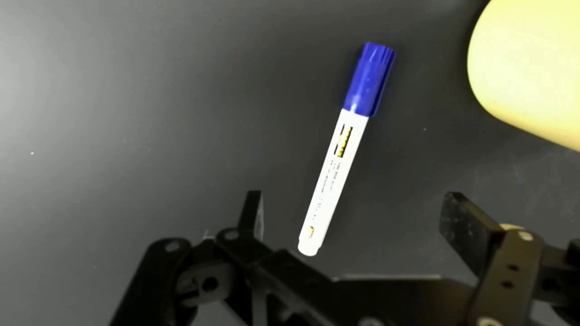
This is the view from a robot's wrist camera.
Q1. In the real world, how wide is the blue cap?
A1. 1.7 cm

Q2. The blue cap — real length?
A2. 3.6 cm

